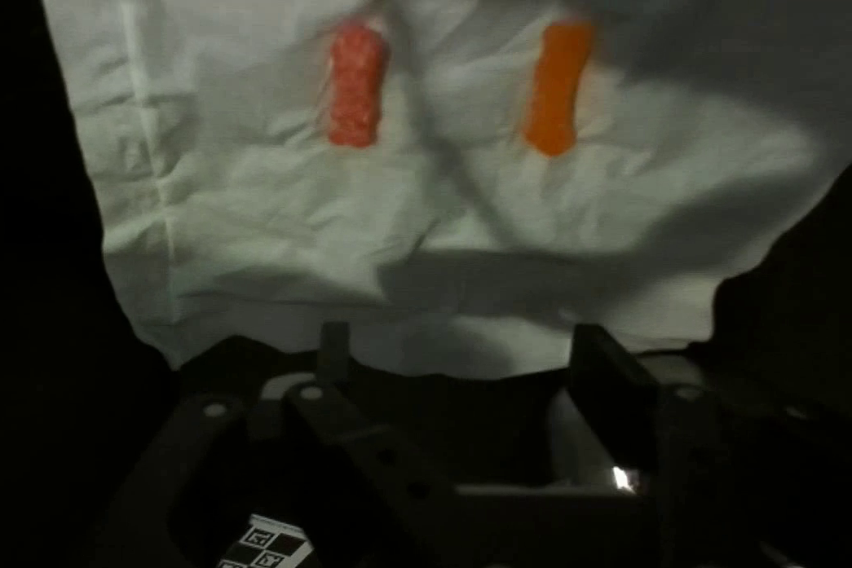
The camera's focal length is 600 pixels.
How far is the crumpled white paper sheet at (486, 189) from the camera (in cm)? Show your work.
Real size ≈ 20.8 cm
Endpoints: (94, 189), (828, 189)
Size in pixels = 828 - 94 = 734 px
Depth = focal length * real size / size in pixels = 600 * 20.8 / 734 = 17.0 cm
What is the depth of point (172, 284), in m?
0.205
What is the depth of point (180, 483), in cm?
9.5
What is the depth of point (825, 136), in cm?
15.4
